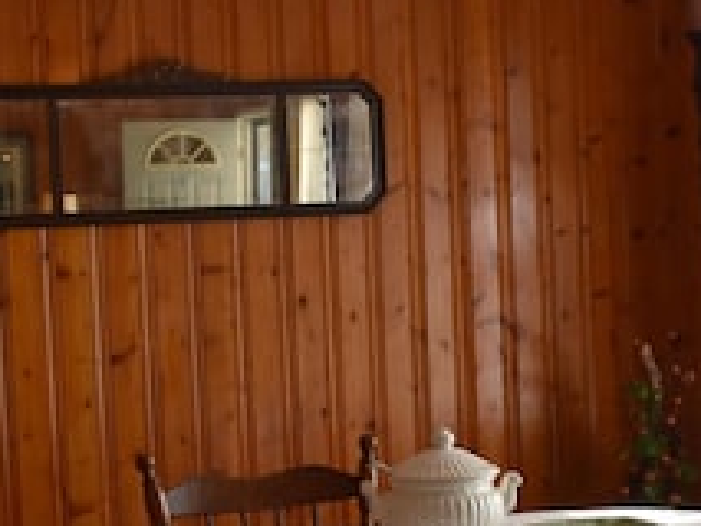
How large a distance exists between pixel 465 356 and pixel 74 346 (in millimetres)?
1123

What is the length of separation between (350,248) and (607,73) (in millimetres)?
965

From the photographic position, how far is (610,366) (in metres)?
4.98

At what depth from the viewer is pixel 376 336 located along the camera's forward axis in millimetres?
4749

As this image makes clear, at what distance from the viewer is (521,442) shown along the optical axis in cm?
488

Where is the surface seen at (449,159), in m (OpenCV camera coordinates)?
(0.28, -0.30, 4.84)

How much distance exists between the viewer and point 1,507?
443 centimetres

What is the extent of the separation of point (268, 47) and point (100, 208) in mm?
647

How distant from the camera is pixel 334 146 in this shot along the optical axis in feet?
15.4

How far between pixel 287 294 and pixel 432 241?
46cm

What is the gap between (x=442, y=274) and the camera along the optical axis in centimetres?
482

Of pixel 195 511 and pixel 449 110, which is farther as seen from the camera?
pixel 449 110

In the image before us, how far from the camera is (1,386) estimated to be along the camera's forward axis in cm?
444

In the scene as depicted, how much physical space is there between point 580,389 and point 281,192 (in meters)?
1.08

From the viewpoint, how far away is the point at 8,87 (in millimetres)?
4451

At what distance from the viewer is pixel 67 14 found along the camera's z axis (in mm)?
4516

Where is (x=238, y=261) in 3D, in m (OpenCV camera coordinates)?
(-0.31, 0.00, 4.62)

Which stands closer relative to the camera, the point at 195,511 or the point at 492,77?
the point at 195,511

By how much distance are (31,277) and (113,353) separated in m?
0.29

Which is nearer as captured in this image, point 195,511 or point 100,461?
point 195,511

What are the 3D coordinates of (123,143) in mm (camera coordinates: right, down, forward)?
(-602, -316, 4519)
